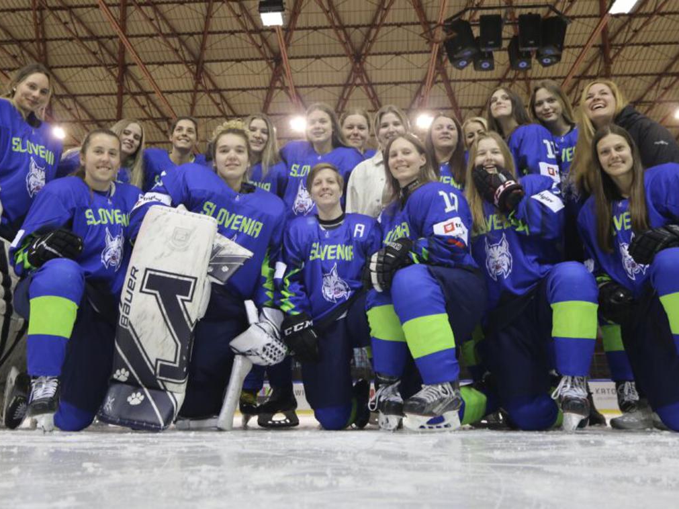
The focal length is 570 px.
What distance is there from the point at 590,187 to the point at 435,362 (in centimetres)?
108

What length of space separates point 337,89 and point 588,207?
33.7ft

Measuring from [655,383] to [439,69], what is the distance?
10127 mm

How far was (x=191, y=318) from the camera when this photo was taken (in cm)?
229

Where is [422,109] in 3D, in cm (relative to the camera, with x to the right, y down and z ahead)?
(180, -314, 1234)

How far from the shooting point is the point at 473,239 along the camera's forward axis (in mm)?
2638

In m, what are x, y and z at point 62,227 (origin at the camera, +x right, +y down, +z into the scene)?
(-1.18, -0.12, 2.47)

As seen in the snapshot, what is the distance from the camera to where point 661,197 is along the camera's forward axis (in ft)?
7.15

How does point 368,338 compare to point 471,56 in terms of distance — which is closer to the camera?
point 368,338

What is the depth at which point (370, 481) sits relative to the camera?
0.90m

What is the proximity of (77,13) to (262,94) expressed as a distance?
3752mm

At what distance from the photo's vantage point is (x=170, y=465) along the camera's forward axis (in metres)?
1.07

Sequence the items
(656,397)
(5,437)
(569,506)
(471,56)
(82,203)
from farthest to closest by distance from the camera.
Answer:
(471,56) → (82,203) → (656,397) → (5,437) → (569,506)

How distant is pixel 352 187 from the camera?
325 centimetres

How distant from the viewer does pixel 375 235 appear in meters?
2.72

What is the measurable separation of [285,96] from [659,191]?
11.0 meters

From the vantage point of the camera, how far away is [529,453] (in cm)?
123

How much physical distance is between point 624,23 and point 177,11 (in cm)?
818

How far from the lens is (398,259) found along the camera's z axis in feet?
7.43

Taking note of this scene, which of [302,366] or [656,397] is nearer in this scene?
[656,397]

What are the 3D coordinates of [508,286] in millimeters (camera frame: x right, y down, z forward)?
(731, 138, 2462)

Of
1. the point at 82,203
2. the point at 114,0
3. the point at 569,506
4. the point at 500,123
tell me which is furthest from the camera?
the point at 114,0

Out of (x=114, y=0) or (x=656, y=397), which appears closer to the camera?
(x=656, y=397)
